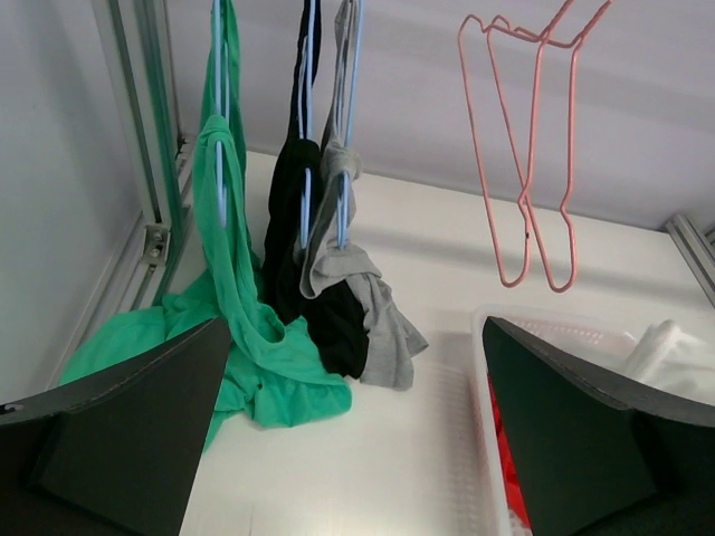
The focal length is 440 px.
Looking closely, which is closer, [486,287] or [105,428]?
[105,428]

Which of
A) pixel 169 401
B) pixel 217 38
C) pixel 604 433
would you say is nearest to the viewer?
pixel 604 433

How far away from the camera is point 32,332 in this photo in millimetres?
496

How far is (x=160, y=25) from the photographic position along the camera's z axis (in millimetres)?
666

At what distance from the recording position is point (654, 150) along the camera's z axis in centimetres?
85.2

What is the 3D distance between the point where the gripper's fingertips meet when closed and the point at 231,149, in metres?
0.219

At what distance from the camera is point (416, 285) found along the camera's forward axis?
28.57 inches

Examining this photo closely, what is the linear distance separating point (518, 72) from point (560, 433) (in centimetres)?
78.0

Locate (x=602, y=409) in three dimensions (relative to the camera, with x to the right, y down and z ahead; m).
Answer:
(0.043, 0.024, 0.077)

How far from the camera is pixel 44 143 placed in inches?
18.12

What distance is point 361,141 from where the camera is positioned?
85.4 cm

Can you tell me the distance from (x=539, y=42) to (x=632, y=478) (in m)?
0.788

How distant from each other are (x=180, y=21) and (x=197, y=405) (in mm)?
756

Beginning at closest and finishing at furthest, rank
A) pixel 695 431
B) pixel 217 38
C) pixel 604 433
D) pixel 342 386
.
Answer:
pixel 695 431 → pixel 604 433 → pixel 217 38 → pixel 342 386

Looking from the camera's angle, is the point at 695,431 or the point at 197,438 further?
the point at 197,438

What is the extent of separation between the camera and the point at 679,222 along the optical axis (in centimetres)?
97.0

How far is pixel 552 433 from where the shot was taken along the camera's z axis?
0.321 feet

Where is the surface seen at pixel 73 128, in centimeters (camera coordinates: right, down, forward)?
(-34.0, -17.3, 51.3)

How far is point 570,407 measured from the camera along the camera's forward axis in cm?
8.9

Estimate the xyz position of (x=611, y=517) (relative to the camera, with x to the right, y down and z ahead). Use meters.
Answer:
(0.044, 0.042, 0.076)

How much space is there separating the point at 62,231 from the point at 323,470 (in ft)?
1.401

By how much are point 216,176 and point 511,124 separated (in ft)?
2.197

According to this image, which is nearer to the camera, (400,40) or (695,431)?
(695,431)

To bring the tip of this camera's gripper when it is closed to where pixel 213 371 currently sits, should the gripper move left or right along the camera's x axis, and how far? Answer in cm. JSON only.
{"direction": "left", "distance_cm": 4.4}

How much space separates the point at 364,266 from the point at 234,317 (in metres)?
0.257

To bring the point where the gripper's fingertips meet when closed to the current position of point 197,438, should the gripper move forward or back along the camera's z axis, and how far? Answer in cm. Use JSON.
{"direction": "back", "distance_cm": 2.8}

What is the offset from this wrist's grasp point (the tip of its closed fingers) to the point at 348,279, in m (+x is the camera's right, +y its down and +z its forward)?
(-0.016, -0.010, 0.478)
